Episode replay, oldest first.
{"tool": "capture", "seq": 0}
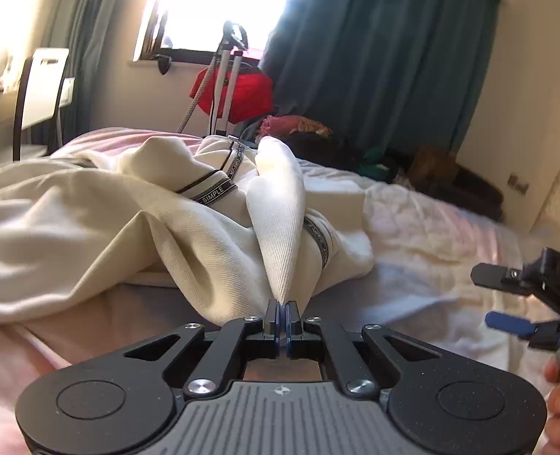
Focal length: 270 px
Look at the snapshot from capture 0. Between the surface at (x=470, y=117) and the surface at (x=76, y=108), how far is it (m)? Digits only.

2.75

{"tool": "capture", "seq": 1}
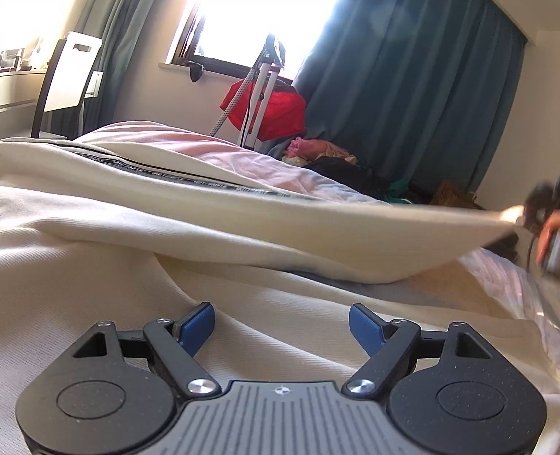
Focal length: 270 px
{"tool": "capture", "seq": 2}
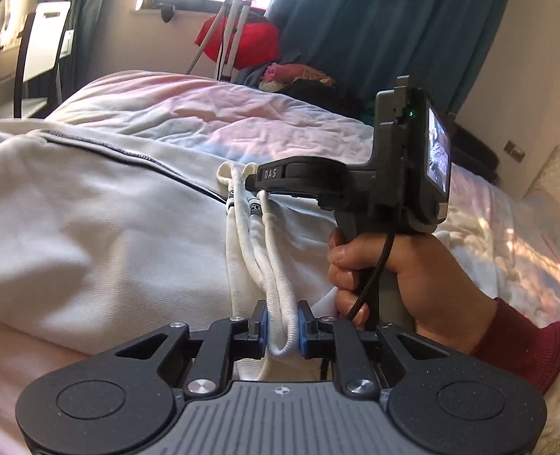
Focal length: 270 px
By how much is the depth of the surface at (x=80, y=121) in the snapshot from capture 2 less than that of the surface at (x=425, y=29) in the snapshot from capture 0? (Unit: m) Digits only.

0.93

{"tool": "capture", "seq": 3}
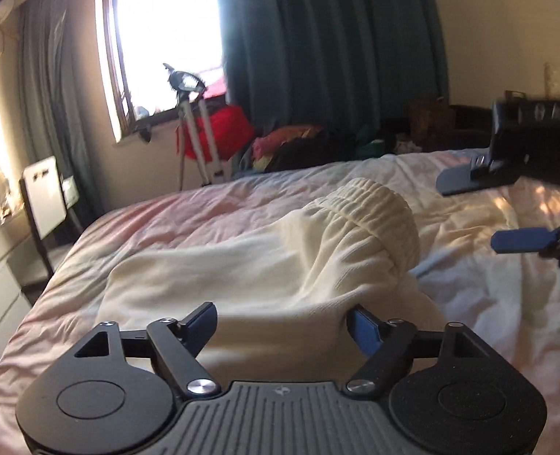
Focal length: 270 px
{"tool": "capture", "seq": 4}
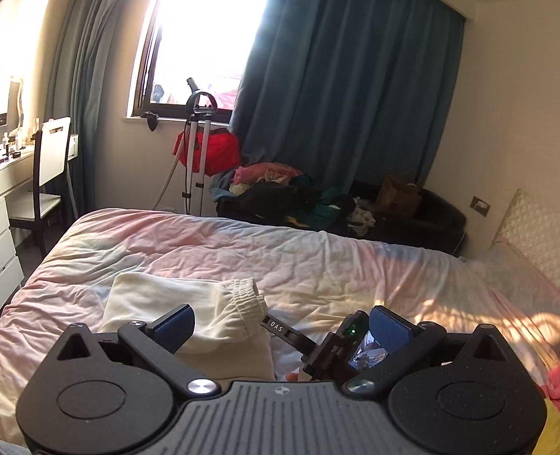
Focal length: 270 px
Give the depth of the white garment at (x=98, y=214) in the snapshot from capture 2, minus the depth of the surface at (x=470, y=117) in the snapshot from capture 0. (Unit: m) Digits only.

-1.42

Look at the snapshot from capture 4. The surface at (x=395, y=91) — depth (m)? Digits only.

1.69

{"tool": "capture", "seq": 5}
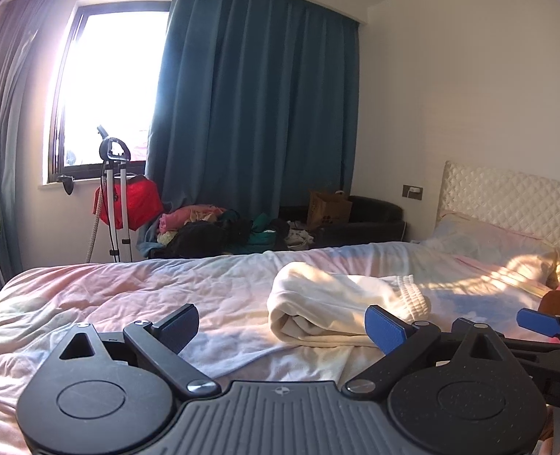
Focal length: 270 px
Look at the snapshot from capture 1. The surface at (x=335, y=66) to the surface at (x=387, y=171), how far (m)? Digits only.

0.74

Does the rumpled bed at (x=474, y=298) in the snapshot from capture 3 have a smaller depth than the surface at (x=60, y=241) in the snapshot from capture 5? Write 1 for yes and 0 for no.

1

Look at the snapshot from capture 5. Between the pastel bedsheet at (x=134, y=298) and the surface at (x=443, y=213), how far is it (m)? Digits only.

1.46

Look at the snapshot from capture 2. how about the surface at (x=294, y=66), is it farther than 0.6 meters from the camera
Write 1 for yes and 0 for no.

1

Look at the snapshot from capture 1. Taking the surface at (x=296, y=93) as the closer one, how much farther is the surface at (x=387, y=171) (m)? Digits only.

0.46

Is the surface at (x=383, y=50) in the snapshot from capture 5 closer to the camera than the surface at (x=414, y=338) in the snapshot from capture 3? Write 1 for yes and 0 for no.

0

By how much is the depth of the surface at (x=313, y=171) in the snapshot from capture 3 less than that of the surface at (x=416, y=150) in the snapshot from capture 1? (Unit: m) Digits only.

0.92

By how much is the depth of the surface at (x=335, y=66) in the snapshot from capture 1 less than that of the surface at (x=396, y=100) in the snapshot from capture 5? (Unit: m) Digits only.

0.34

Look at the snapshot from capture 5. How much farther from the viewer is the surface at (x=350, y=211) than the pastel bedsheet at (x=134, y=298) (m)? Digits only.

1.38

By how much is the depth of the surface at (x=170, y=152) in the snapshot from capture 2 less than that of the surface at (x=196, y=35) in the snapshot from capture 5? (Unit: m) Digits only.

1.16

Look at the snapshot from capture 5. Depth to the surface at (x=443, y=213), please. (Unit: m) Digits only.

1.30

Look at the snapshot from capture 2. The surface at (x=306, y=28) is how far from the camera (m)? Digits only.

1.24

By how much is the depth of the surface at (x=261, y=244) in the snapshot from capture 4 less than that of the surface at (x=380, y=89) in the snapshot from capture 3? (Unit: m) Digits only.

0.64

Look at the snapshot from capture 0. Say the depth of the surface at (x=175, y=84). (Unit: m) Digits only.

1.38

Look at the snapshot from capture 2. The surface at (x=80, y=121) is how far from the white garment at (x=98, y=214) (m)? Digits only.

0.27

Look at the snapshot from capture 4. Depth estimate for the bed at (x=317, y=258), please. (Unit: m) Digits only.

0.87

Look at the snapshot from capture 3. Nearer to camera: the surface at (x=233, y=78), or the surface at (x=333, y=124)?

surface at (x=233, y=78)

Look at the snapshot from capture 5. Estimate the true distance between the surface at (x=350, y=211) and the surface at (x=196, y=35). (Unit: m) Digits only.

1.69

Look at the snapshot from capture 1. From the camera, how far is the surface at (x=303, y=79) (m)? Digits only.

1.35

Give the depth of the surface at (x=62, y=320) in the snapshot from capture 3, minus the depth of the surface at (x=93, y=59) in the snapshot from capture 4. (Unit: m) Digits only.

-1.03

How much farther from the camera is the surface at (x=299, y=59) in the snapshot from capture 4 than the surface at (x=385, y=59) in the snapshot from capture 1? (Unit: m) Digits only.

0.20

